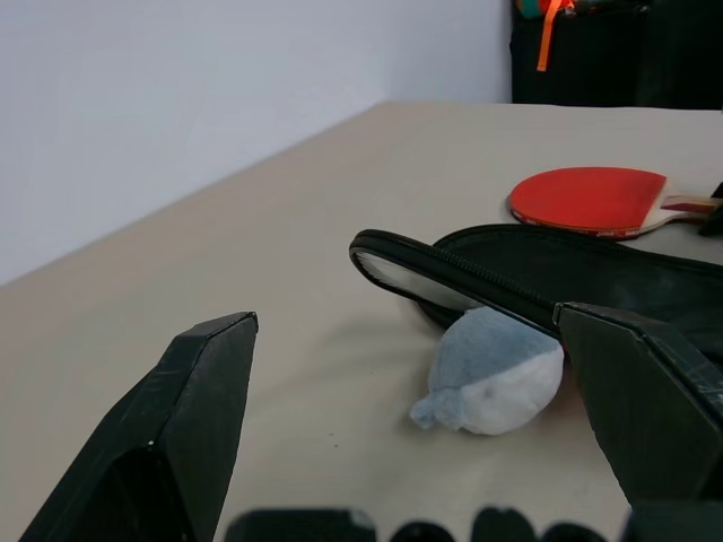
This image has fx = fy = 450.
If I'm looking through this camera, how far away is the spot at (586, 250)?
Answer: Approximately 0.327 m.
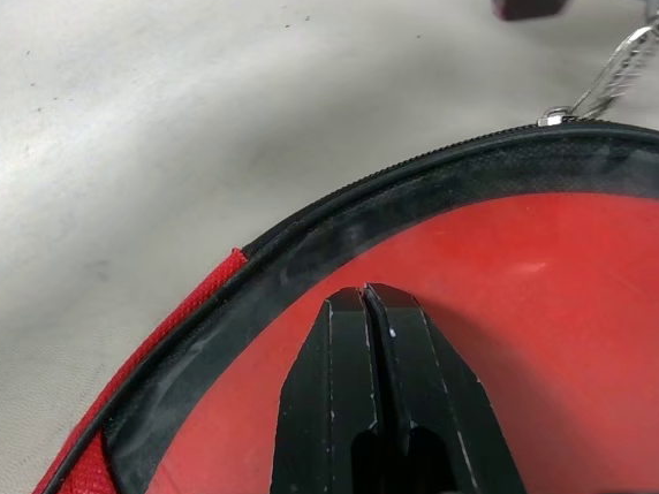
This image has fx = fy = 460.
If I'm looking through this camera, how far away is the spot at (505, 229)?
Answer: Approximately 0.114 m.
